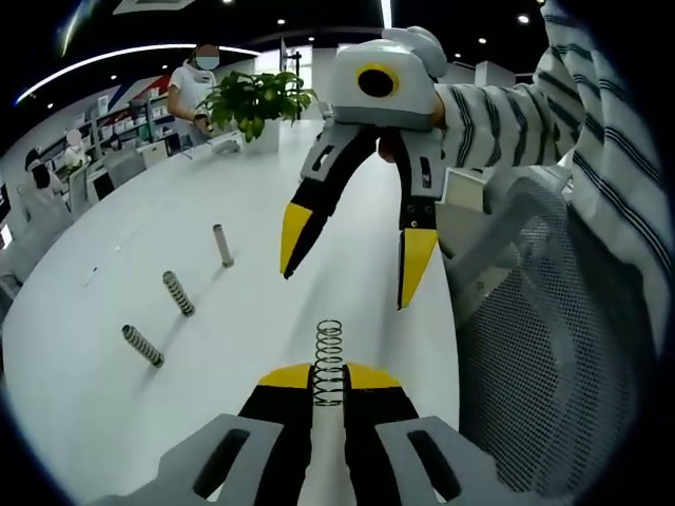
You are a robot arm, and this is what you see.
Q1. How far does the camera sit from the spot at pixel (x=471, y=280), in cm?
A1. ~25 centimeters.

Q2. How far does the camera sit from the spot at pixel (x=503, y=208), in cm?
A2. ~20 centimeters.

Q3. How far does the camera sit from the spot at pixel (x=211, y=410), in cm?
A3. ~14 centimeters.

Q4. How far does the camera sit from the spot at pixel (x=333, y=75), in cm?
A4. ~11 centimeters.

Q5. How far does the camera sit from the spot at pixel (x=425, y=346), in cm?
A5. ~19 centimeters.

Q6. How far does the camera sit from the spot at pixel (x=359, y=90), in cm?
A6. ~11 centimeters.

